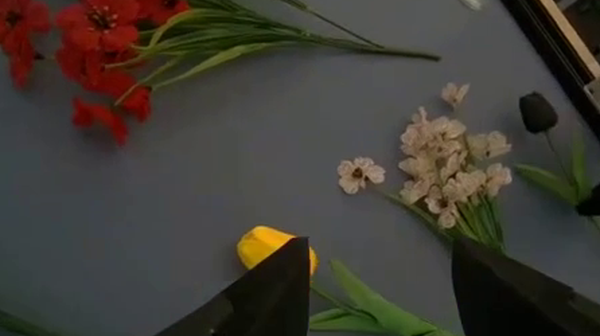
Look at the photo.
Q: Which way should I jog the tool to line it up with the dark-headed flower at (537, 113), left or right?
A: right
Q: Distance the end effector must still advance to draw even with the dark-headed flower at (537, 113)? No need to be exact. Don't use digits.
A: three hundred sixty-four millimetres
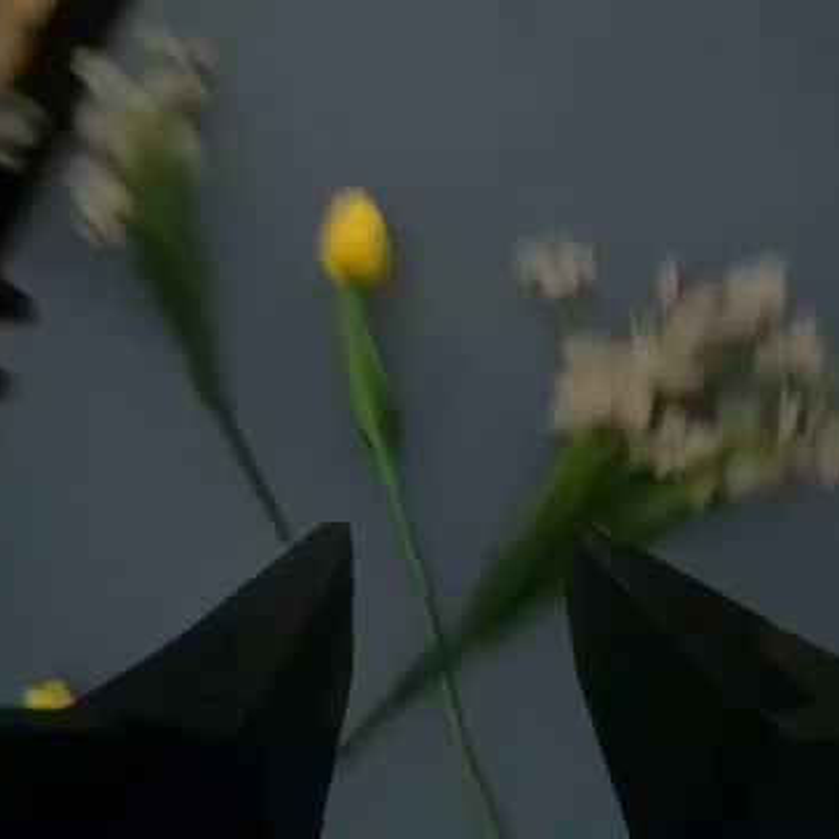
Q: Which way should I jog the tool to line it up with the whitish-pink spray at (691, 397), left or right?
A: right
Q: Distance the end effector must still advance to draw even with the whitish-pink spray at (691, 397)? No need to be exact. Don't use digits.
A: one hundred ninety-one millimetres
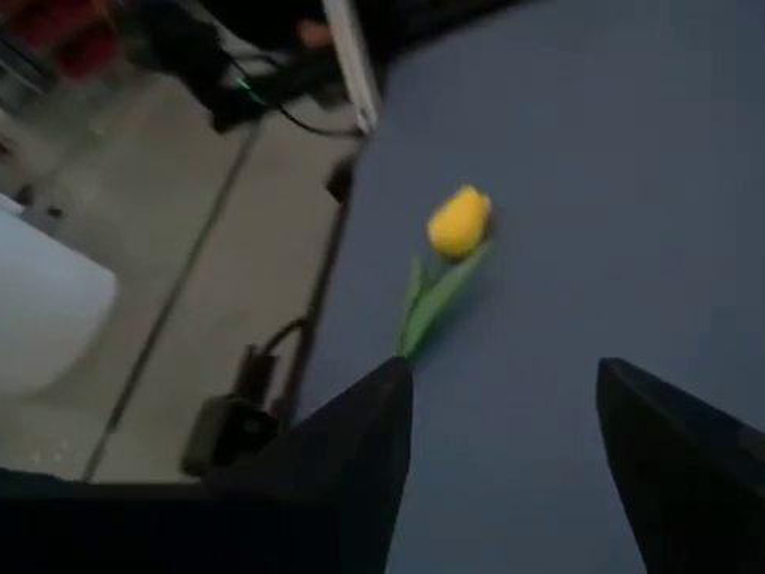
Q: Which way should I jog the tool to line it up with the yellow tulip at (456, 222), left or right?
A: left
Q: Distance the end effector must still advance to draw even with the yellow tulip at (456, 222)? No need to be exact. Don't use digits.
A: two hundred thirty millimetres
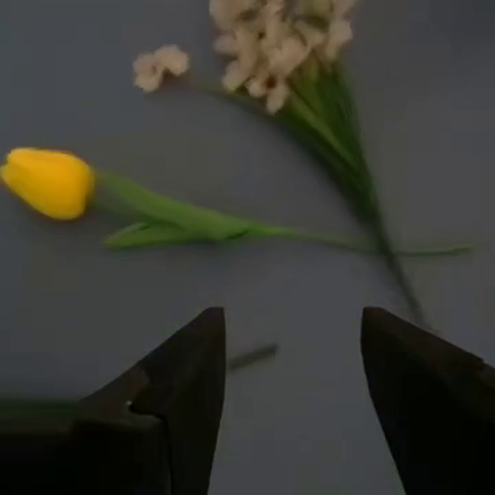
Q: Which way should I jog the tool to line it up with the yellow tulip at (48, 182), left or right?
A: left
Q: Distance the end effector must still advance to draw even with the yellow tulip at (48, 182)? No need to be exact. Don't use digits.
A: one hundred twenty-two millimetres
